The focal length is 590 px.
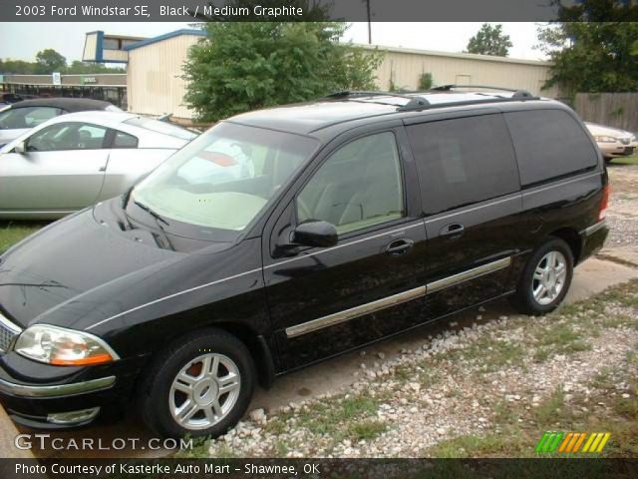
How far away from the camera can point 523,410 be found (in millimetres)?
3539

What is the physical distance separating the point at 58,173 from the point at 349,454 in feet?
17.8

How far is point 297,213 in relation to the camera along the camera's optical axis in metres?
3.43

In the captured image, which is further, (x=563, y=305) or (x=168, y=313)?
(x=563, y=305)

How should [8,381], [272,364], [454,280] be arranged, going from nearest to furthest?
[8,381], [272,364], [454,280]

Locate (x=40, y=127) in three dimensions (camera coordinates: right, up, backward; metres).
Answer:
(-3.39, 1.36, -7.15)

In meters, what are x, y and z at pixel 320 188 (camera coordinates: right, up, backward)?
(0.01, 0.31, -3.55)

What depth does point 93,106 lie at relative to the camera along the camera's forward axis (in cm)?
1027

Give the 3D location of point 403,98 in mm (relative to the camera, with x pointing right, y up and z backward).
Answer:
(645, 1080, -4500)

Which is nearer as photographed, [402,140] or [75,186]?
[402,140]

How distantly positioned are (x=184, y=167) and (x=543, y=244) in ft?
9.45

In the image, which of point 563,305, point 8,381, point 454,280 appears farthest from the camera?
point 563,305

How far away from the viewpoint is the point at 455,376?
156 inches

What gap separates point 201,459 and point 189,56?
1202 centimetres

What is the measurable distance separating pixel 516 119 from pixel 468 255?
1238 mm

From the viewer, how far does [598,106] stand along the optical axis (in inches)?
912

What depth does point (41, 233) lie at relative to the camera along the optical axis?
3924 mm

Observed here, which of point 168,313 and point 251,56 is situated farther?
point 251,56

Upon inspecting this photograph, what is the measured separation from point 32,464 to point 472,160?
332 centimetres

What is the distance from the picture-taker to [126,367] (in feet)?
9.42

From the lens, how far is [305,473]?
299cm

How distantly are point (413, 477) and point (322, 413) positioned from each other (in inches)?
29.8

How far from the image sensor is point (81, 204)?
707 centimetres
